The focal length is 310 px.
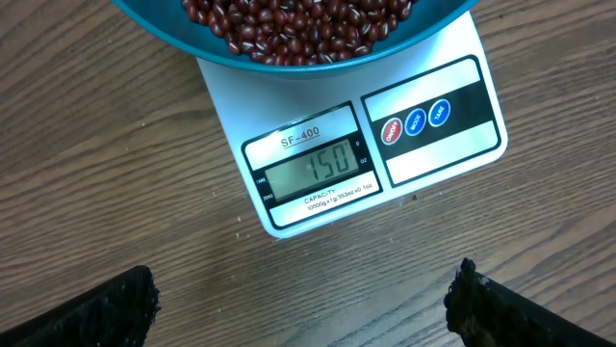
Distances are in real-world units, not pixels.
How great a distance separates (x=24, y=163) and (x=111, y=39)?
0.333ft

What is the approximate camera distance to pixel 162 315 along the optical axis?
0.206 metres

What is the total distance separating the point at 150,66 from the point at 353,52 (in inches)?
5.40

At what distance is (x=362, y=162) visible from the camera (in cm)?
18.1

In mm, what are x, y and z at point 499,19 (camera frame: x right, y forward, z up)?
(118, 193, 96)

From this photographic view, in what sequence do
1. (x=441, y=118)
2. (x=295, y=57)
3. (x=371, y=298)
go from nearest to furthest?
1. (x=295, y=57)
2. (x=441, y=118)
3. (x=371, y=298)

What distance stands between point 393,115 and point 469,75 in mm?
48

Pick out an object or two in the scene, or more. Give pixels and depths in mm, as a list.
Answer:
- scale (232, 107): 179 mm
- display (313, 168): 182 mm

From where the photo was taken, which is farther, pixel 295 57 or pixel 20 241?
pixel 20 241

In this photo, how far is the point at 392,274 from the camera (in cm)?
19.9

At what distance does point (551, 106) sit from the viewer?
193 mm

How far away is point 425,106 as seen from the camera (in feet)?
0.581

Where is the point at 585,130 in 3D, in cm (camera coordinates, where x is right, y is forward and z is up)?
(17.2, 19.2, 2.7)

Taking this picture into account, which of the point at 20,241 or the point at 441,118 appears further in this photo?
the point at 20,241

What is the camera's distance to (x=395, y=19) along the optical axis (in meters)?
0.147

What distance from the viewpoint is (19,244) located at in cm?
20.8

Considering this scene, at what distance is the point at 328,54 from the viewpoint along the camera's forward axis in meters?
0.147

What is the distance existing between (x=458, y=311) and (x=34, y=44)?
0.284 meters
